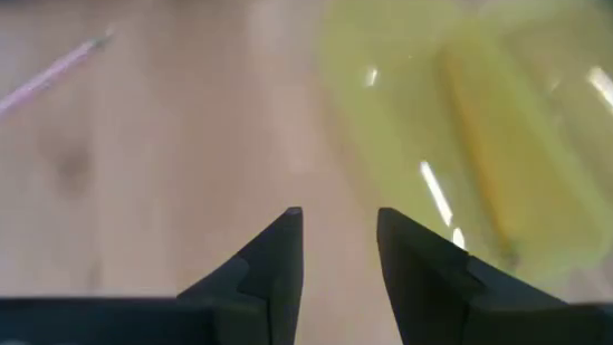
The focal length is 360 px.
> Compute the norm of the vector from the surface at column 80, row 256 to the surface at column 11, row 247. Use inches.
1.8 in
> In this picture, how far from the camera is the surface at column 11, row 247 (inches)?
9.3 in
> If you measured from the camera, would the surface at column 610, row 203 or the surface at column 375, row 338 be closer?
The surface at column 375, row 338
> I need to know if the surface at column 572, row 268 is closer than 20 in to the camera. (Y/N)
Y
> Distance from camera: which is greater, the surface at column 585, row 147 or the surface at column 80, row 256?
The surface at column 585, row 147
